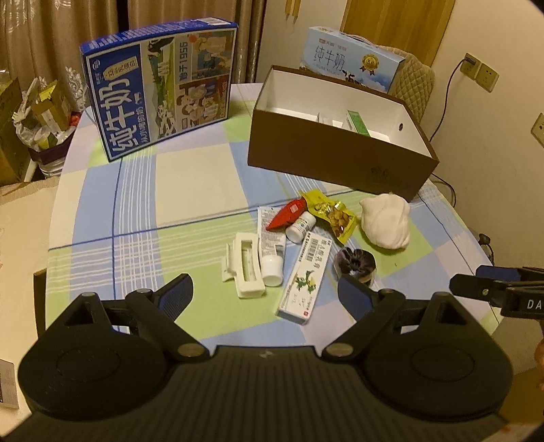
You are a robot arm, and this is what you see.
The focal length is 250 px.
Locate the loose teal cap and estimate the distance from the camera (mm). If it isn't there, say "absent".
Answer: absent
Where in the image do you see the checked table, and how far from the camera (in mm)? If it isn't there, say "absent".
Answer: (190, 184), 415 millimeters
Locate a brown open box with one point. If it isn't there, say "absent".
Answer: (340, 150)
